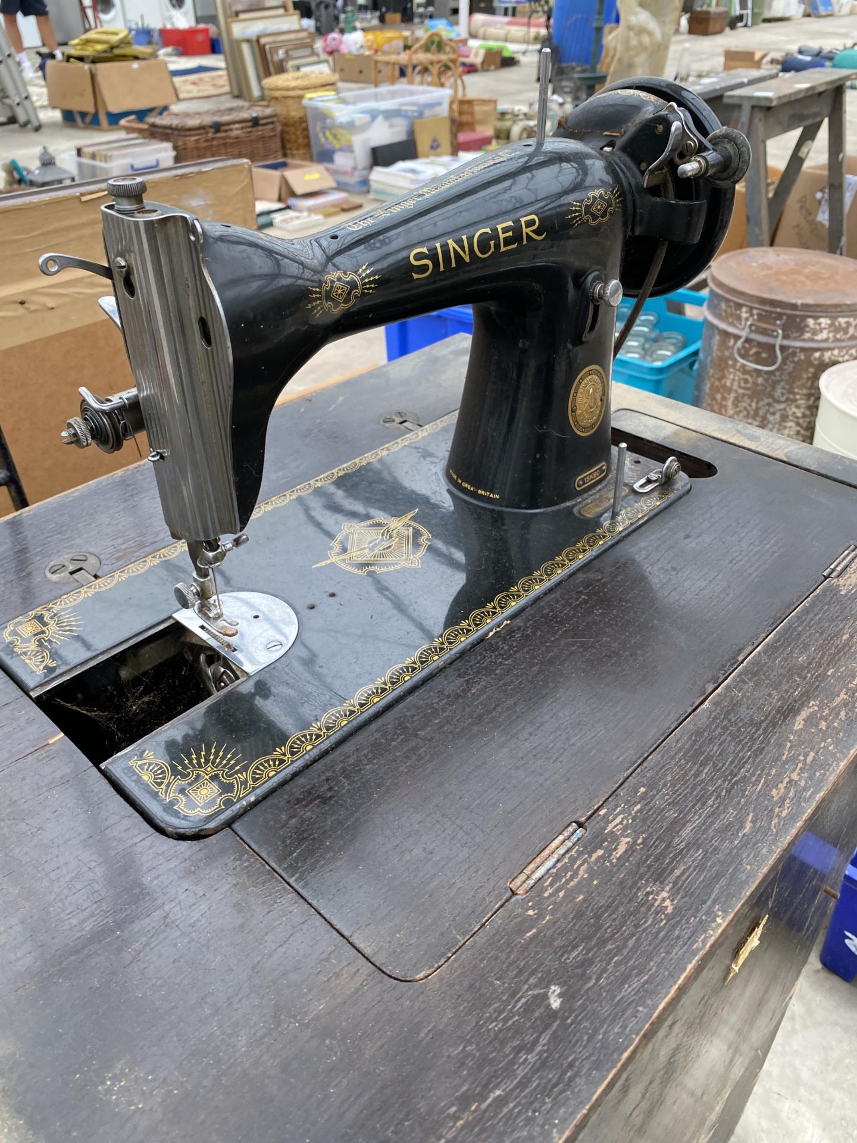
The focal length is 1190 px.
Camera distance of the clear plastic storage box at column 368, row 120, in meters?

roughly 4.031 meters

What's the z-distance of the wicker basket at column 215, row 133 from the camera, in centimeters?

roughly 396.4 centimeters

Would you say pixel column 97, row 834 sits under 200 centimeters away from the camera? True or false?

true

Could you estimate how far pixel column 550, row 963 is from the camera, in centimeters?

roughly 128.3 centimeters

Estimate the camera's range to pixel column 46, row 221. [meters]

roughly 1.886 meters

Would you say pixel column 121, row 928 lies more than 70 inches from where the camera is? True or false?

false

